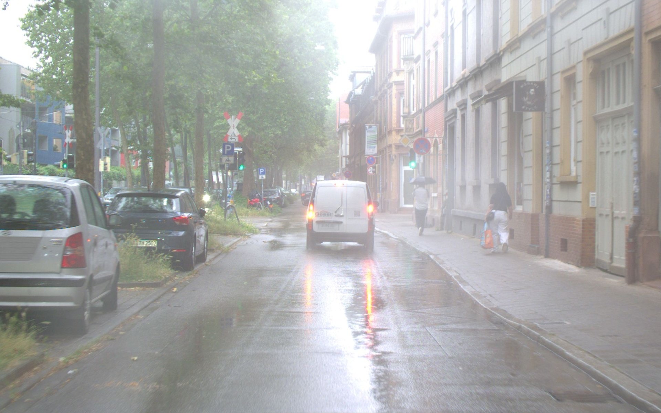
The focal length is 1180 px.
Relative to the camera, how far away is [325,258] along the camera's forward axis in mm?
29601

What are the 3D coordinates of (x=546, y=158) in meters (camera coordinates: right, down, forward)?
(4.60, -0.92, 24.87)

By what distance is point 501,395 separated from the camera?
879 cm

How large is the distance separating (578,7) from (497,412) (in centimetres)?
1483

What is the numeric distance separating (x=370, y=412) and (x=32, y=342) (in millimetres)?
3101

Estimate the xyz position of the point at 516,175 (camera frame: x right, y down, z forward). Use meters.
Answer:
(4.55, -0.66, 28.46)

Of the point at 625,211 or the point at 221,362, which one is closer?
the point at 221,362

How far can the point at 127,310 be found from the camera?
14160mm

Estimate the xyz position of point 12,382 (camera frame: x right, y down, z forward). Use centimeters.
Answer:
(-225, 128, 841)

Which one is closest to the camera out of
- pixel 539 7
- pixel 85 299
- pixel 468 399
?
pixel 468 399

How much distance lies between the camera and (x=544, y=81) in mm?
25046

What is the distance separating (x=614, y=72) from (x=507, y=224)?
679 cm

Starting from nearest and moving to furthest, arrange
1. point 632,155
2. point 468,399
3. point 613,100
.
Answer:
1. point 468,399
2. point 632,155
3. point 613,100

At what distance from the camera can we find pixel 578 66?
21721mm

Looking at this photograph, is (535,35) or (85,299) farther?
(535,35)

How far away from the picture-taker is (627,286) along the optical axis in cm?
1699

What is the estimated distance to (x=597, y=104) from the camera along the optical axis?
20286 millimetres

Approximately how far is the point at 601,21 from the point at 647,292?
5.87 meters

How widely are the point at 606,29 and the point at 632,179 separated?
104 inches

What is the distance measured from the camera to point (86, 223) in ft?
37.5

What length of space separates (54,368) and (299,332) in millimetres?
3462

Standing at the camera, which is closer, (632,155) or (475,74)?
(632,155)

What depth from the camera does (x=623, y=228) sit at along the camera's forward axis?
19208mm
